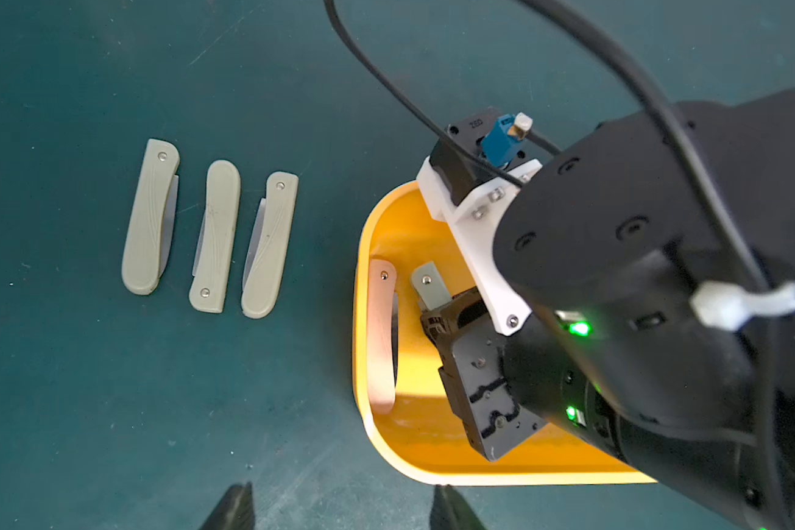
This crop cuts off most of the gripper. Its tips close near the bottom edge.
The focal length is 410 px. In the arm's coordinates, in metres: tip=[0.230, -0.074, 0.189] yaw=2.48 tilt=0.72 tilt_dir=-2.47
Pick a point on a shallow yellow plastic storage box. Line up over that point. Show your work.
Shallow yellow plastic storage box: pixel (414, 431)
Going straight down, the gripper lands at: (291, 433)
Error right in the picture ~ 0.079 m
Error up in the picture ~ 0.001 m
Picture right, in the arm's axes = (cos(yaw), sin(yaw)) = (cos(2.48), sin(2.48)) = (-0.789, 0.614)
Picture up, in the arm's axes = (-sin(yaw), cos(yaw)) = (-0.614, -0.789)
Move = error right * picture right + error up * picture up = 0.079 * (-0.789, 0.614) + 0.001 * (-0.614, -0.789) = (-0.063, 0.048) m
Target = tip + move = (0.230, -0.074) + (-0.063, 0.048) = (0.167, -0.026) m
Length of the move = sqrt((-0.063)**2 + 0.048**2) = 0.079 m
Lined up to begin with (within 0.02 m)? 0.079 >= 0.02, so no
